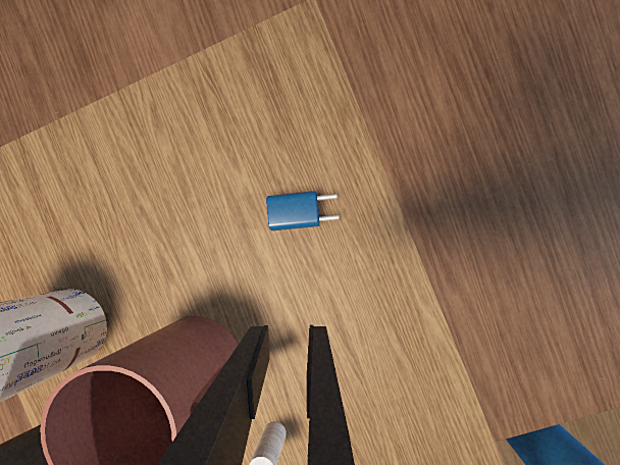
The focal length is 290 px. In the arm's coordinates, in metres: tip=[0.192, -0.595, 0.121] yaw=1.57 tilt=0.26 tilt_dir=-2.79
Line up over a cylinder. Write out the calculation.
Cylinder: at (267, 453)
Spot straight below the gripper: (321, 280)
Error right in the image ~ -0.042 m
Error up in the image ~ -0.138 m
Image right, in the arm's axes = (cos(yaw), sin(yaw)) = (cos(1.57), sin(1.57)) = (0.001, 1.000)
Image up, in the arm's axes = (-sin(yaw), cos(yaw)) = (-1.000, 0.001)
Move = error right * image right + error up * image up = -0.042 * (0.001, 1.000) + (-0.138) * (-1.000, 0.001) = (0.138, -0.042) m
New position = tip + move = (0.192, -0.595) + (0.138, -0.042) = (0.330, -0.637) m
Length of the move = sqrt(0.138**2 + (-0.042)**2) = 0.144 m
Lined up already (within 0.02 m)? 0.144 >= 0.02, so no
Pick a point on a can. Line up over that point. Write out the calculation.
Can: at (47, 337)
Spot straight below the gripper: (321, 280)
Error right in the image ~ -0.213 m
Error up in the image ~ -0.037 m
Image right, in the arm's axes = (cos(yaw), sin(yaw)) = (cos(1.57), sin(1.57)) = (0.001, 1.000)
Image up, in the arm's axes = (-sin(yaw), cos(yaw)) = (-1.000, 0.001)
Move = error right * image right + error up * image up = -0.213 * (0.001, 1.000) + (-0.037) * (-1.000, 0.001) = (0.037, -0.213) m
New position = tip + move = (0.192, -0.595) + (0.037, -0.213) = (0.229, -0.808) m
Length of the move = sqrt(0.037**2 + (-0.213)**2) = 0.216 m
Lined up already (within 0.02 m)? 0.216 >= 0.02, so no
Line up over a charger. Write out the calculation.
Charger: at (296, 210)
Spot straight below the gripper: (321, 280)
Error right in the image ~ -0.021 m
Error up in the image ~ 0.065 m
Image right, in the arm's axes = (cos(yaw), sin(yaw)) = (cos(1.57), sin(1.57)) = (0.001, 1.000)
Image up, in the arm's axes = (-sin(yaw), cos(yaw)) = (-1.000, 0.001)
Move = error right * image right + error up * image up = -0.021 * (0.001, 1.000) + 0.065 * (-1.000, 0.001) = (-0.065, -0.021) m
New position = tip + move = (0.192, -0.595) + (-0.065, -0.021) = (0.127, -0.616) m
Length of the move = sqrt((-0.065)**2 + (-0.021)**2) = 0.068 m
Lined up already (within 0.02 m)? 0.068 >= 0.02, so no
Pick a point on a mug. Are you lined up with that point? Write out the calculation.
Mug: at (123, 414)
Spot straight below the gripper: (321, 280)
Error right in the image ~ -0.157 m
Error up in the image ~ -0.103 m
Image right, in the arm's axes = (cos(yaw), sin(yaw)) = (cos(1.57), sin(1.57)) = (0.001, 1.000)
Image up, in the arm's axes = (-sin(yaw), cos(yaw)) = (-1.000, 0.001)
Move = error right * image right + error up * image up = -0.157 * (0.001, 1.000) + (-0.103) * (-1.000, 0.001) = (0.103, -0.157) m
New position = tip + move = (0.192, -0.595) + (0.103, -0.157) = (0.295, -0.752) m
Length of the move = sqrt(0.103**2 + (-0.157)**2) = 0.188 m
Lined up (within 0.02 m)? 0.188 >= 0.02, so no
